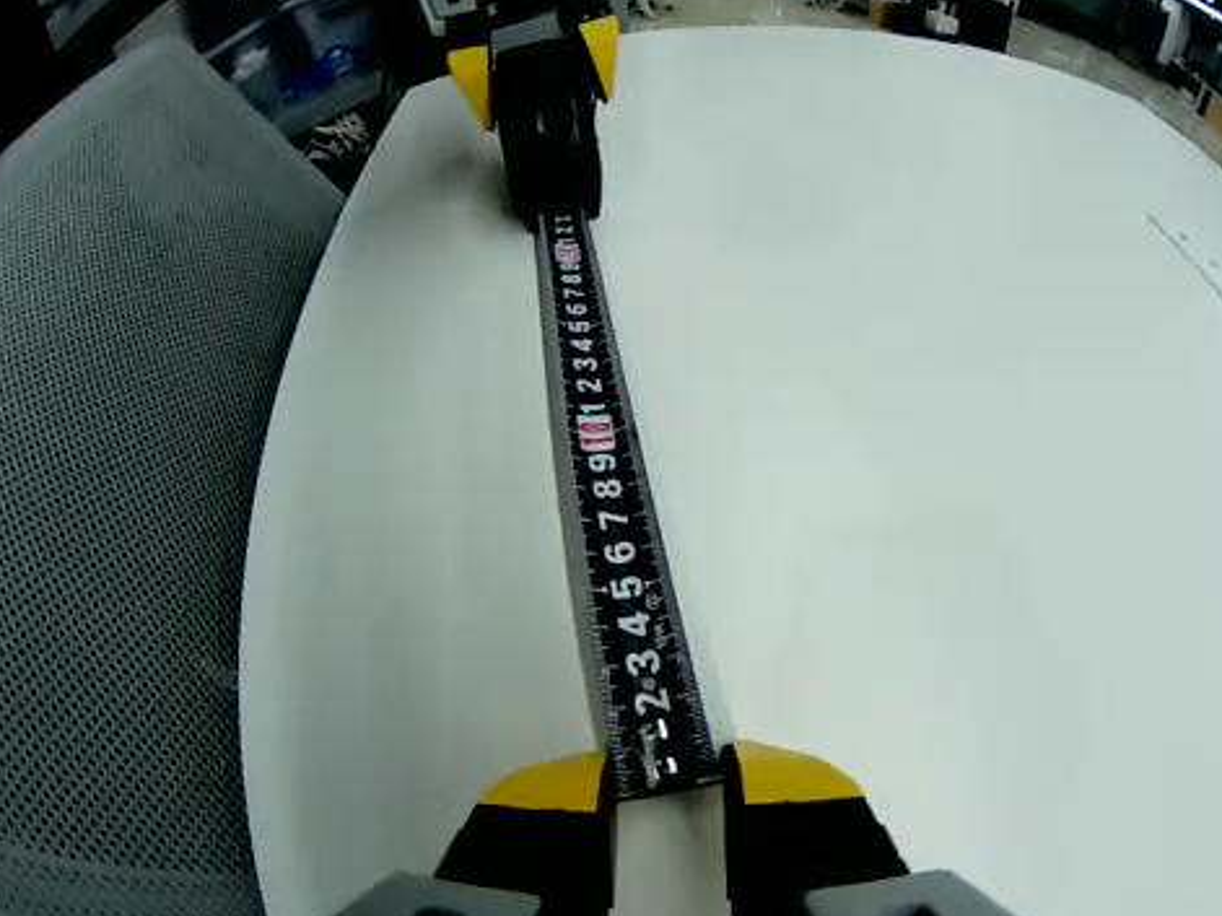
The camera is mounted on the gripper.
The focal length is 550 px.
To grasp the black tape measure, the gripper must open about 2.5 centimeters.
Seen from the camera, the black tape measure lies at a depth of 11.8 centimeters.
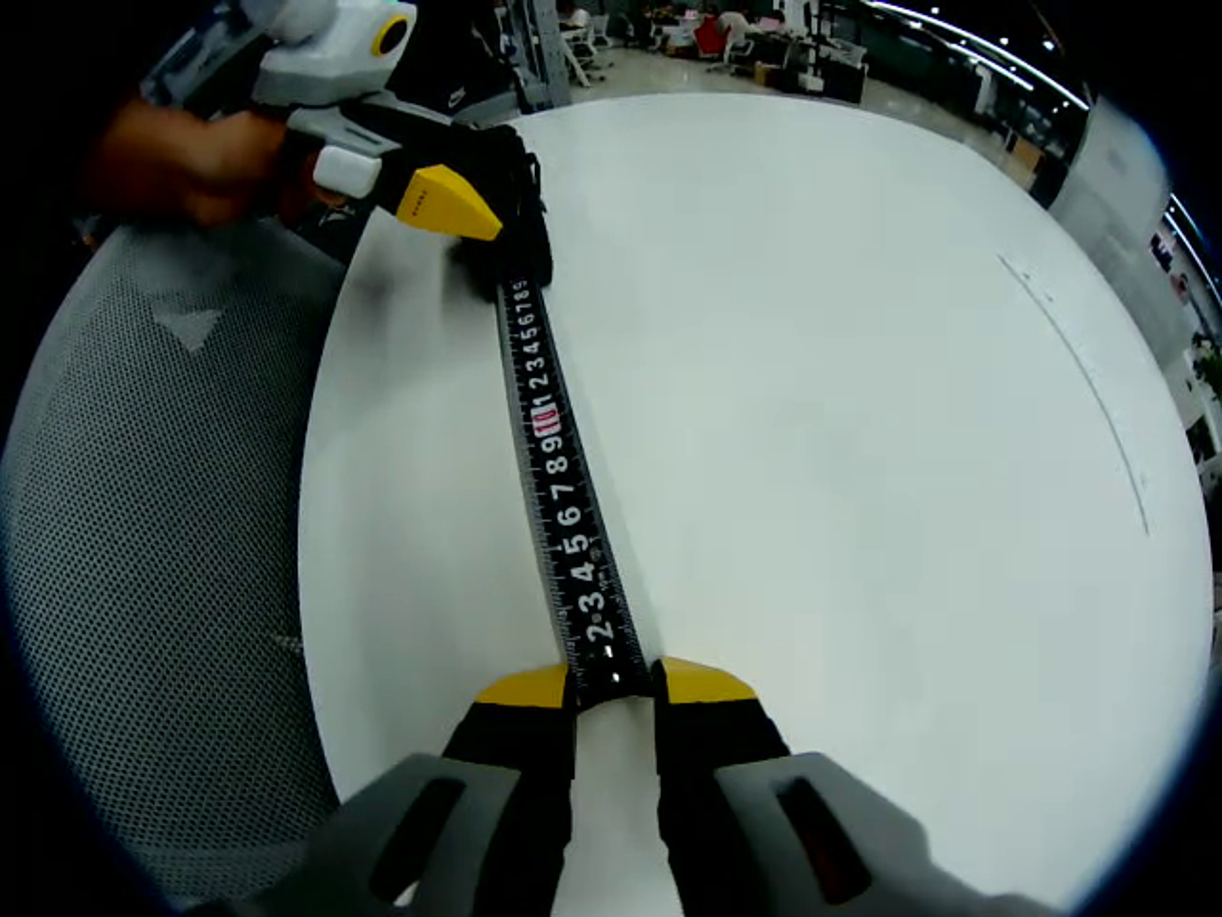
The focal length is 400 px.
Seen from the camera, the black tape measure lies at a depth of 12.6 centimeters.
